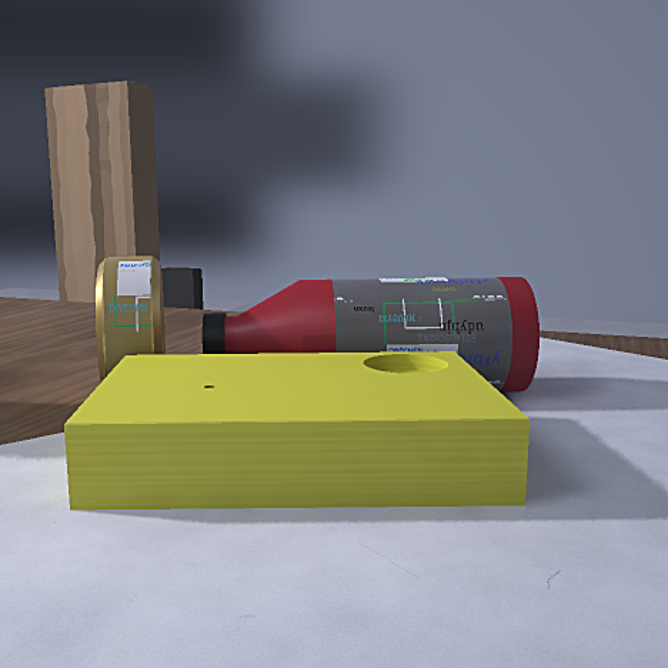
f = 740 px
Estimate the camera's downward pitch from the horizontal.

11°.

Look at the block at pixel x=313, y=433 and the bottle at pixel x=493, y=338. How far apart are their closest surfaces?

15 mm.

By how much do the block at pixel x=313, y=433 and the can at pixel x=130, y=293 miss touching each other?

6 mm.

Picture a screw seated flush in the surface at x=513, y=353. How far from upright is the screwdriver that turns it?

83°.

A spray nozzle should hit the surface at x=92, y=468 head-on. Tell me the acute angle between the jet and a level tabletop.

0°.

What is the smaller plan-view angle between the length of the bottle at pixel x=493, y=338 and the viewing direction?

85°.

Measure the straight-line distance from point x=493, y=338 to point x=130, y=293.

201 mm.

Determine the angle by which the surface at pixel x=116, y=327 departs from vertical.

11°.

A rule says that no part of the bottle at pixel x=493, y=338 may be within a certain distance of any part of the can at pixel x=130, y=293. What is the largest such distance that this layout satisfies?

23 mm.

